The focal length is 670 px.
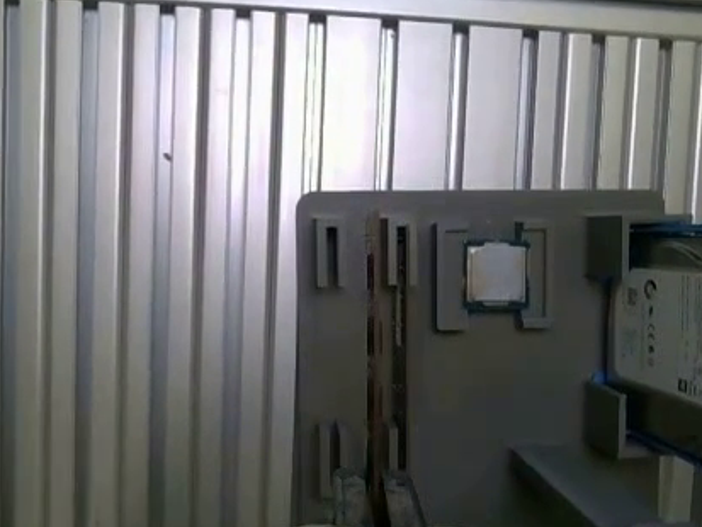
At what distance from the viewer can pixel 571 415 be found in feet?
1.243

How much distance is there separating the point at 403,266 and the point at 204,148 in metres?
0.123

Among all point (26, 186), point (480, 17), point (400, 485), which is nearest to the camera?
point (400, 485)

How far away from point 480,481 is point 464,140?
0.621ft

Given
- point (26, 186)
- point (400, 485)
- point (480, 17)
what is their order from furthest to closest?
point (480, 17) → point (26, 186) → point (400, 485)

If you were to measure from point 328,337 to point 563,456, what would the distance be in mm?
144

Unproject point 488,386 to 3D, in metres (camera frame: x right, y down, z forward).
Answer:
(0.076, 0.068, 0.372)

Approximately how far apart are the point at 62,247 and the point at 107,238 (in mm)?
25

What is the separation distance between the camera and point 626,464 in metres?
0.384

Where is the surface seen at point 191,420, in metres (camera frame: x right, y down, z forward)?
(-0.087, 0.086, 0.361)

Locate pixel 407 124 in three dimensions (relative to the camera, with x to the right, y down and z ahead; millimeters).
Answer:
(30, -75, 369)

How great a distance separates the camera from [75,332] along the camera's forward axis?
1.157ft

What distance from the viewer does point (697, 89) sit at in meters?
0.389

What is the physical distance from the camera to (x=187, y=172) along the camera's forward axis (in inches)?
14.05

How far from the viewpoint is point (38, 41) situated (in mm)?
345

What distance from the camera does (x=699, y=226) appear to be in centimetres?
30.5

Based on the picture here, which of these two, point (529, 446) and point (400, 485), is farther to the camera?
point (529, 446)

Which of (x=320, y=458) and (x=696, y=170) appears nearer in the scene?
(x=320, y=458)

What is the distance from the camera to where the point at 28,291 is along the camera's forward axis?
0.349 metres

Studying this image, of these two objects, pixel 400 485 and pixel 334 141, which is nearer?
pixel 400 485

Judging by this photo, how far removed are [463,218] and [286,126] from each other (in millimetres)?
107

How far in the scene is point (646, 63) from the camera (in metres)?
0.383

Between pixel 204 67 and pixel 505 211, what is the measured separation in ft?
0.587
